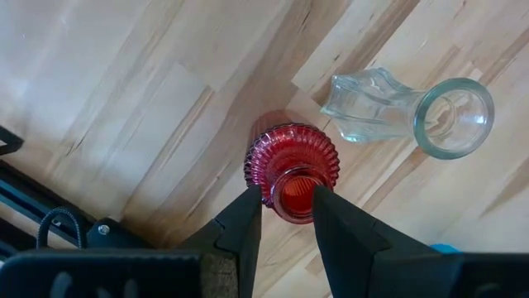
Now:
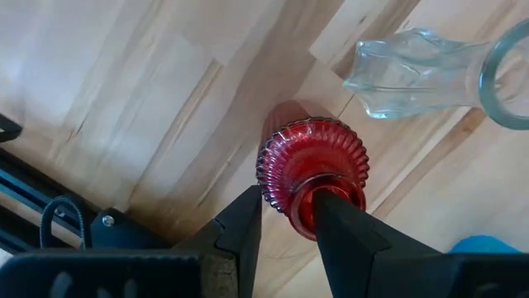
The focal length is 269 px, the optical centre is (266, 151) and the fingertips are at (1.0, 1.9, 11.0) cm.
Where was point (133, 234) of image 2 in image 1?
[127, 242]
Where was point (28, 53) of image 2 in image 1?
[35, 74]
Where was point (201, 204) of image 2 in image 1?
[191, 215]
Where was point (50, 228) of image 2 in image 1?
[46, 237]
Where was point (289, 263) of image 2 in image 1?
[271, 270]
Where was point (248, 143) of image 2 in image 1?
[236, 161]
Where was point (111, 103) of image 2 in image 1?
[111, 120]
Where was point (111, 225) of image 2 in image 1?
[106, 234]
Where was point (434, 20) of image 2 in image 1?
[395, 62]
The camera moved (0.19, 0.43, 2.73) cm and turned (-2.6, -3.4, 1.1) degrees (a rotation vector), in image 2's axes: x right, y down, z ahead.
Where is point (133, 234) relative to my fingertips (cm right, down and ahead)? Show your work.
Same point in image 1: (127, 242)
Lens distortion: small
Without the rotation = (127, 242) rotated by (2.6, 3.4, -1.1) degrees = (150, 229)
Disparity in x = 150 - 133 = 17 px
Pixels from centre = 150 - 266 = -116 px
Depth = (focal length * move right - pixels from centre * move ahead) / disparity = (269 * 0.19 - (-116) * 2.73) / 17 = (51.11 - (-316.68)) / 17 = 367.79 / 17 = 21.6 cm
Right of the camera = (x - centre x) * depth / focal length = (133 - 266) * 21.6 / 269 = -10.7 cm
Down from the camera = (y - centre y) * depth / focal length = (234 - 151) * 21.6 / 269 = 6.7 cm
From the fingertips = (right, down, depth) - fingertips = (-10.7, 6.7, 21.6) - (1.0, 1.9, 11.0) = (-11.7, 4.8, 10.6) cm
Would the fingertips close on that exact spot? no
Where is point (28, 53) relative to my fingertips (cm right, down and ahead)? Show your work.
Same point in image 1: (35, 74)
Lens distortion: small
Without the rotation = (35, 74) rotated by (2.6, 3.4, -1.1) degrees = (57, 69)
Disparity in x = 57 - 28 = 29 px
Pixels from centre = 57 - 266 = -209 px
Depth = (focal length * move right - pixels from centre * move ahead) / disparity = (269 * 0.19 - (-209) * 2.73) / 29 = (51.11 - (-570.57)) / 29 = 621.68 / 29 = 21.4 cm
Right of the camera ~ -19.2 cm
Down from the camera ~ -7.9 cm
From the fingertips = (right, down, depth) - fingertips = (-19.2, -7.9, 21.4) - (1.0, 1.9, 11.0) = (-20.2, -9.8, 10.4) cm
Would the fingertips close on that exact spot? no
